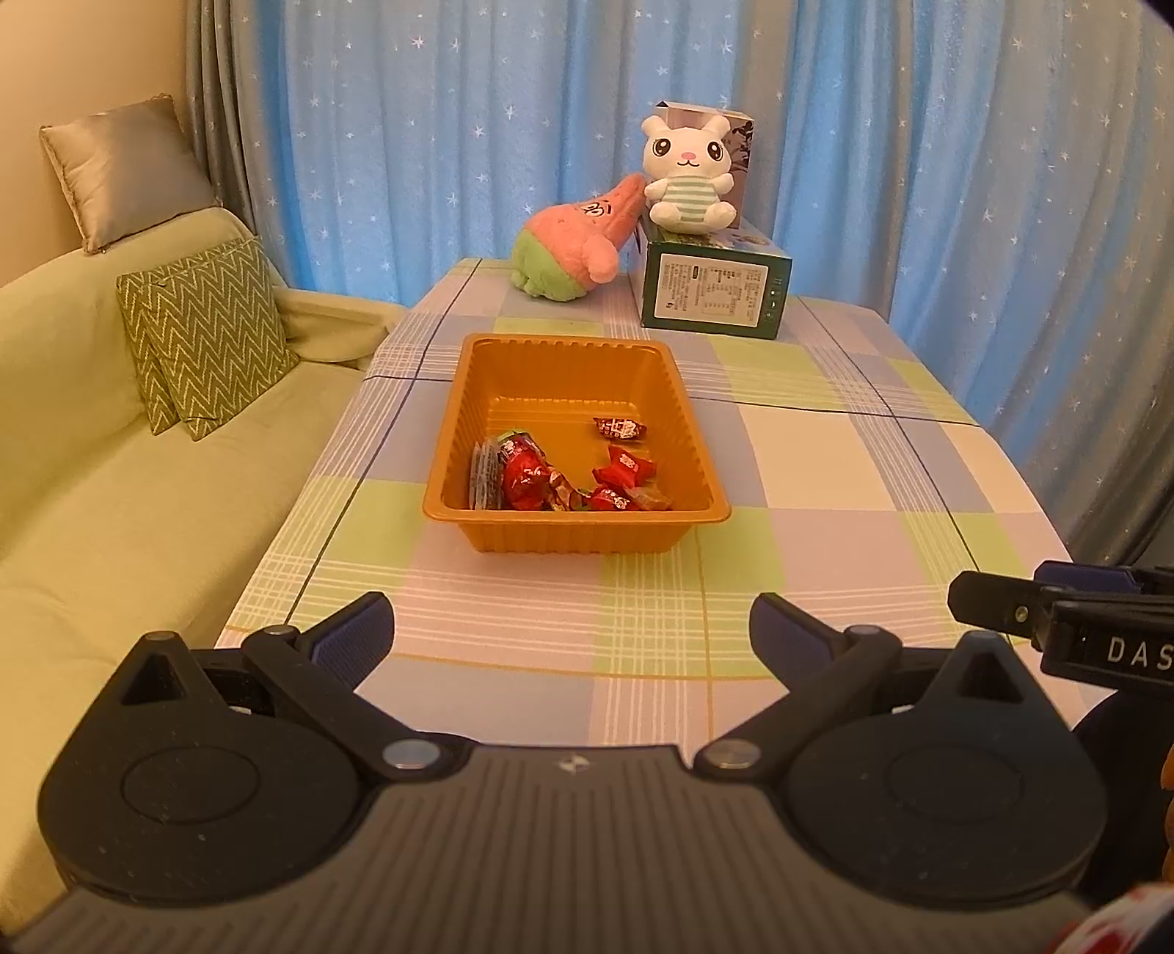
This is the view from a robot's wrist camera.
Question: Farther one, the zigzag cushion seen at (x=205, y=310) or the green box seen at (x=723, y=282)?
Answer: the zigzag cushion

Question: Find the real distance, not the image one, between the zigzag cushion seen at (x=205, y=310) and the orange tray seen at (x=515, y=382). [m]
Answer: Close to 0.890 m.

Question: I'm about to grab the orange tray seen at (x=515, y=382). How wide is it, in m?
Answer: Approximately 0.212 m.

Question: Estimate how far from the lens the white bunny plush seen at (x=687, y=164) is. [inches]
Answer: Roughly 25.4 in from the viewpoint.

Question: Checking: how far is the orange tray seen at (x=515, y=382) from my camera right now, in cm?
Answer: Roughly 57.4 cm from the viewpoint.

